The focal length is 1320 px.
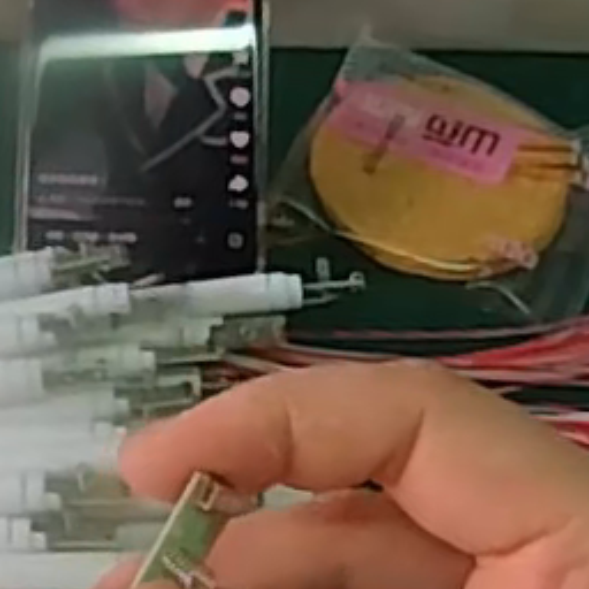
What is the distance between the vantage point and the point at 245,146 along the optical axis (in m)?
0.419

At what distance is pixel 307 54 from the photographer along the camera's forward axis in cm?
48.2

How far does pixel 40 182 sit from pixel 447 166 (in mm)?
137

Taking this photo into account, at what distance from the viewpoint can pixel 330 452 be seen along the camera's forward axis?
0.545ft

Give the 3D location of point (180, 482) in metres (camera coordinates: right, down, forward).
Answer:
(-0.014, 0.023, 0.164)

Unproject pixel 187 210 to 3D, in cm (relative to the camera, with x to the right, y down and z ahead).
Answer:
(-3.4, -2.6, 41.6)

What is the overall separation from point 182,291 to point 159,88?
0.243 feet

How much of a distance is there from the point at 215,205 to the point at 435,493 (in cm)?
25.9

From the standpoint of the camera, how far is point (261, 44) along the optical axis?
1.394 feet

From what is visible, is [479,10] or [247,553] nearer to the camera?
[247,553]

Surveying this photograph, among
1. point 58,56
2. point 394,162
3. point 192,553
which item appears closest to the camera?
point 192,553

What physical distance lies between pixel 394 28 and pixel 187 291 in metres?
0.167

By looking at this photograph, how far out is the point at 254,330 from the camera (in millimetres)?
387

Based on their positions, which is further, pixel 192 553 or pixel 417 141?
pixel 417 141

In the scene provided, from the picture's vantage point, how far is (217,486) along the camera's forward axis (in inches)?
6.50

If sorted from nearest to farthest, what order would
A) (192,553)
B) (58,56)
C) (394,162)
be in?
(192,553) < (58,56) < (394,162)

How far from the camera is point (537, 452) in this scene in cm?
16.5

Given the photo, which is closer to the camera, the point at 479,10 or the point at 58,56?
the point at 58,56

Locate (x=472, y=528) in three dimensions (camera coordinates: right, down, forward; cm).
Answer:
(2.2, 2.9, 16.5)

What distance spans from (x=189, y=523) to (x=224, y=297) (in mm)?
223

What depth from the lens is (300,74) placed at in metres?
0.476

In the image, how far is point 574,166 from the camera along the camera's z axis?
0.456 m
